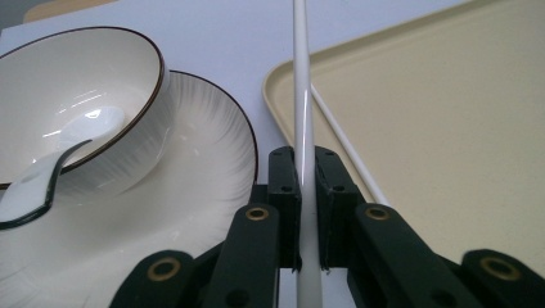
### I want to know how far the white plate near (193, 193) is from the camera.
The white plate near (193, 193) is at a depth of 18.0 centimeters.

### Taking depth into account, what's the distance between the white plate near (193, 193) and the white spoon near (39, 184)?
The segment joining the white plate near (193, 193) and the white spoon near (39, 184) has a length of 8.8 centimeters.

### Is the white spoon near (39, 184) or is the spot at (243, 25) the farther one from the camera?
Looking at the white spoon near (39, 184) and the spot at (243, 25), the one further back is the spot at (243, 25).

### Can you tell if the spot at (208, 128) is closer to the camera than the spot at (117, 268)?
No.

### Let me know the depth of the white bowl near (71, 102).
The white bowl near (71, 102) lies at roughly 18.4 centimeters from the camera.

